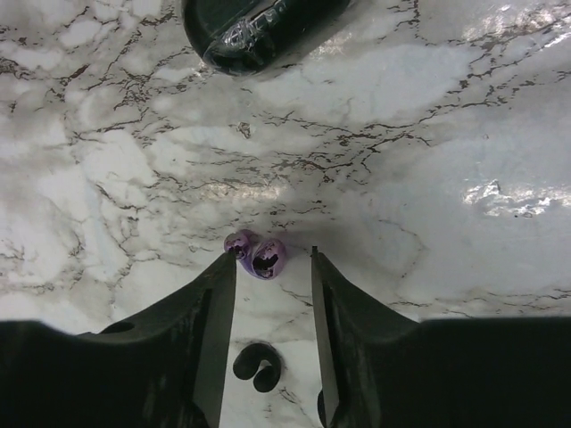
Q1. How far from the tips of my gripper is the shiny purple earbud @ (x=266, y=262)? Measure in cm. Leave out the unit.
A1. 0.9

